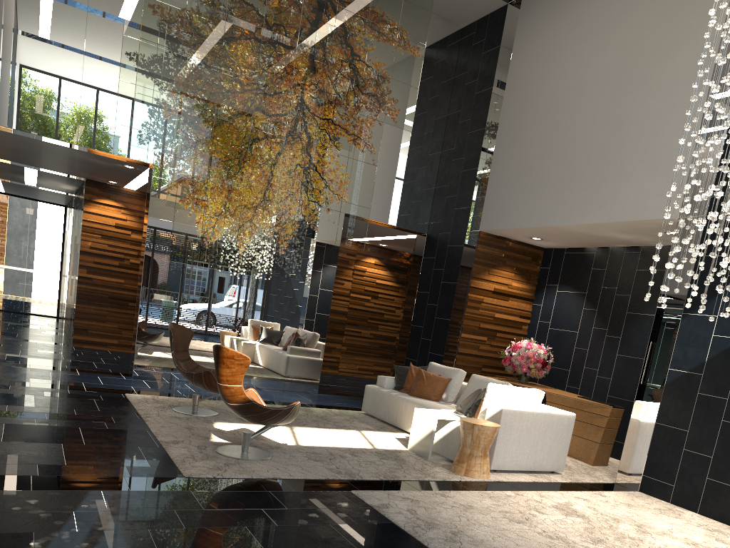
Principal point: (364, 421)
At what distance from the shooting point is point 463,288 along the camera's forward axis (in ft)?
30.1

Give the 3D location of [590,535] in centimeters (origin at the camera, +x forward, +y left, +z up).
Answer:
(459, -168, -85)

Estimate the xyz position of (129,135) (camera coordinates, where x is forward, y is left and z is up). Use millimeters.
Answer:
(7773, 2979, 3621)

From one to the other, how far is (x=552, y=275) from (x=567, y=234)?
1326 mm

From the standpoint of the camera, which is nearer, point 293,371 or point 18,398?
point 18,398

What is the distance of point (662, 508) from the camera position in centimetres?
583

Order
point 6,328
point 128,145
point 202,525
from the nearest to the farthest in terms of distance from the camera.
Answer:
1. point 202,525
2. point 128,145
3. point 6,328

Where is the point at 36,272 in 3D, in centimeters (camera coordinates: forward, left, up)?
(1550, 828, 377)

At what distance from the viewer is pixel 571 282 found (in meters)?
9.05

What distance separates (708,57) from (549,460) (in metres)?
4.25

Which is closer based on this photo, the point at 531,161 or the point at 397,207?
the point at 531,161

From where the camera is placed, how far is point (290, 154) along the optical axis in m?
7.86

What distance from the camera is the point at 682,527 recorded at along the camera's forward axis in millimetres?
5249

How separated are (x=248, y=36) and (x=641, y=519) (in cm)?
690

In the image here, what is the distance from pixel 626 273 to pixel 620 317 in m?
0.59

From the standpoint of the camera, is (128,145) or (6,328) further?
(6,328)

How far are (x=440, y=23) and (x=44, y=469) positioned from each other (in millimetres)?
8942

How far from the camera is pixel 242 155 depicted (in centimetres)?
759

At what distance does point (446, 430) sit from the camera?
20.9ft

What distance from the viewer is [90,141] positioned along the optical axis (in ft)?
24.9

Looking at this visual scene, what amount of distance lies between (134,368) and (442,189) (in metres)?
5.48

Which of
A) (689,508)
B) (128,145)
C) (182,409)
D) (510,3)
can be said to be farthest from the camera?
(510,3)

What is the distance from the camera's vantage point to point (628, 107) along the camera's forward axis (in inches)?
268
